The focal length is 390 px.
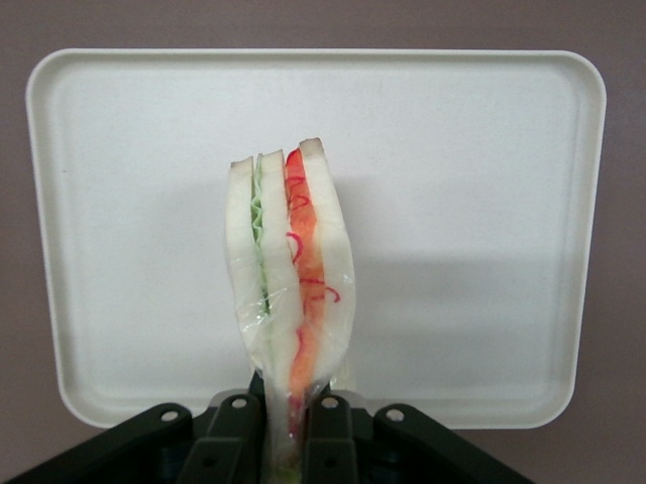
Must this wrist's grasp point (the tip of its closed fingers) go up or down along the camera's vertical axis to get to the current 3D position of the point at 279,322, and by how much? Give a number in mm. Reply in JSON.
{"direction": "up", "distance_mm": 26}

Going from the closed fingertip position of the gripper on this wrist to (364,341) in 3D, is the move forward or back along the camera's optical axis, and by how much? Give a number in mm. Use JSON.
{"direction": "forward", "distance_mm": 128}

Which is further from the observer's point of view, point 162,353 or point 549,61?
point 162,353

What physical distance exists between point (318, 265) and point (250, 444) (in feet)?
0.22

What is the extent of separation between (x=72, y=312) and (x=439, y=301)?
271mm

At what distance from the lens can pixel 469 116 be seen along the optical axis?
0.876 ft

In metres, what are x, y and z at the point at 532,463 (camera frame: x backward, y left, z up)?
(-0.307, -0.163, -0.171)

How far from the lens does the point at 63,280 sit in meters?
0.28

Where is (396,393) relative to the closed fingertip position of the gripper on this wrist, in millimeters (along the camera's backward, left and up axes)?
(-135, -66, -60)

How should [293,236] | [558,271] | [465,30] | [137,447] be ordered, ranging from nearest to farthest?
[137,447], [293,236], [465,30], [558,271]

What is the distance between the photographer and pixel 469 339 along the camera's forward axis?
292 mm

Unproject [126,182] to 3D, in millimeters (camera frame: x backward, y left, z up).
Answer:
(-273, 140, 46)

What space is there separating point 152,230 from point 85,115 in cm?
8.9

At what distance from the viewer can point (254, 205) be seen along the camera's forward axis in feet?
0.56

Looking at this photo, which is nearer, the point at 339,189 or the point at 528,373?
the point at 339,189

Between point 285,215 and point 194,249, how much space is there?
14.2 cm

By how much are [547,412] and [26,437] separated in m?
0.40

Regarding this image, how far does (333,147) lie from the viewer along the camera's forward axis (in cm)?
27.0

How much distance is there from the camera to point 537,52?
0.26 m

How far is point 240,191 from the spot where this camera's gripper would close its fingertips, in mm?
83

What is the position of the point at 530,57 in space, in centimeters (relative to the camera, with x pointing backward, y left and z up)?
(-26.0, -13.7, 12.7)

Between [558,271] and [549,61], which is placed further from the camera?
[558,271]

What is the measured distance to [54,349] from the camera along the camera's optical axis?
293mm

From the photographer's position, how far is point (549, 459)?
0.31 metres

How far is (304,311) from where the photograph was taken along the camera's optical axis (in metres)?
0.14

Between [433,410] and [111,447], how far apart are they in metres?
0.26

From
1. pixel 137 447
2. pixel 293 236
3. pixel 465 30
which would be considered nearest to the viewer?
pixel 137 447
